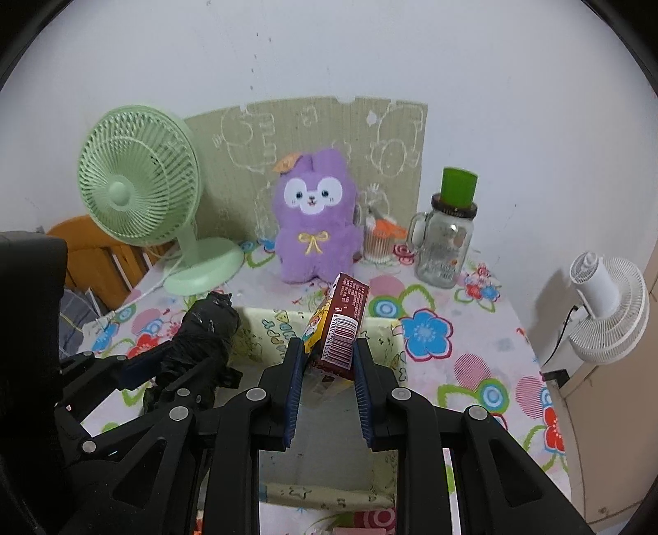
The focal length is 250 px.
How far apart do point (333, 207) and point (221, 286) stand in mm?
231

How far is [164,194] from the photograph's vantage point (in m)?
0.258

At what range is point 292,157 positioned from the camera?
39.6cm

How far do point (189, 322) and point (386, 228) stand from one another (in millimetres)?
319

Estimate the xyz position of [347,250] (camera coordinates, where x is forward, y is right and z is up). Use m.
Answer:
(0.390, 0.031, 0.049)

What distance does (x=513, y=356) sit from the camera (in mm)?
275

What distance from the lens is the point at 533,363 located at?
260mm

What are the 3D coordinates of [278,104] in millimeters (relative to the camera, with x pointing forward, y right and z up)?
(359, -86, 310)

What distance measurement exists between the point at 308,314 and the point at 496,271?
0.526m

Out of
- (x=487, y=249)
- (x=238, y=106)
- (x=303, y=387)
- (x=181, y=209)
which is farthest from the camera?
(x=487, y=249)

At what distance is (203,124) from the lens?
14.95 inches

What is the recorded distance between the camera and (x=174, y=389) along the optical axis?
4.43 inches

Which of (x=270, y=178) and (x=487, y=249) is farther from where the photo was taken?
(x=487, y=249)

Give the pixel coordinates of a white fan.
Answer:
(605, 304)

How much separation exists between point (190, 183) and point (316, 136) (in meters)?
0.236

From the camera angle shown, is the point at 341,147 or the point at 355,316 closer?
the point at 355,316

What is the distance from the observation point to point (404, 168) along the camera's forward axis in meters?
0.414

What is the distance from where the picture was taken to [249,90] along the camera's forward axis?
34.0 centimetres
